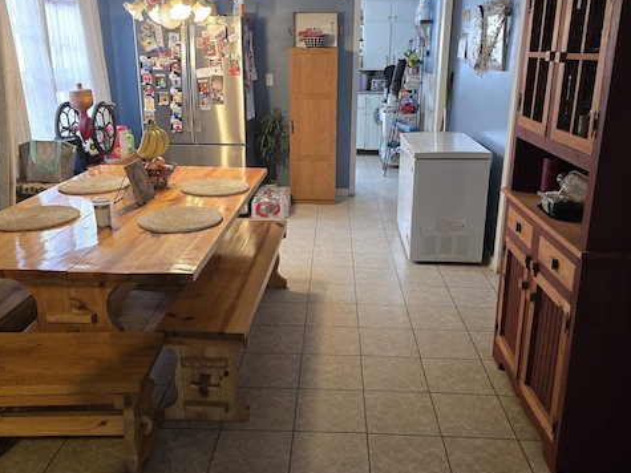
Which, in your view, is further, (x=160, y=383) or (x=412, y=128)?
(x=412, y=128)

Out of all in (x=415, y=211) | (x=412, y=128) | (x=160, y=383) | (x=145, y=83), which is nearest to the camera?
(x=160, y=383)

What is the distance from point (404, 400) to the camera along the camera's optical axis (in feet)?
8.35

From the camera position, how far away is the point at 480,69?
4.23 meters

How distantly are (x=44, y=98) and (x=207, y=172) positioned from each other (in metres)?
1.87

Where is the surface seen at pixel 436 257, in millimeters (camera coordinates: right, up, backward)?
(894, -151, -4125)

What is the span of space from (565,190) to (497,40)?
200cm

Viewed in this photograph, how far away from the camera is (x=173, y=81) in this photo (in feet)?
16.6

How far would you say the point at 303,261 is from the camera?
13.7 feet

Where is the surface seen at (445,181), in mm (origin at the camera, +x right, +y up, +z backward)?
(923, 392, -3935)

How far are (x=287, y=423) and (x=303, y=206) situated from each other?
3.42 meters

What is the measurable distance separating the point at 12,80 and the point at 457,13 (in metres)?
3.92

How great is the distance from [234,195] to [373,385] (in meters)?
1.18

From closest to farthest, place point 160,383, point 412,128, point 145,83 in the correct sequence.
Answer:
point 160,383 → point 145,83 → point 412,128

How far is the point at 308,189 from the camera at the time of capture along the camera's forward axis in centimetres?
567

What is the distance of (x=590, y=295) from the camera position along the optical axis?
1.86 m

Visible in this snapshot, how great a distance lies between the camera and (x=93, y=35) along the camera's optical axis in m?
4.93

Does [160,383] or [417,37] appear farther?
[417,37]

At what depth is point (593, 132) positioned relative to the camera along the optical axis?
1740mm

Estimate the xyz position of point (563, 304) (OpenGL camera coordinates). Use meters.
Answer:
(0.88, -0.24, -1.98)

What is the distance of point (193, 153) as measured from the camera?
524cm

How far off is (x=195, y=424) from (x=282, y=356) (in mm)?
625

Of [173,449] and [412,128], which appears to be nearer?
[173,449]
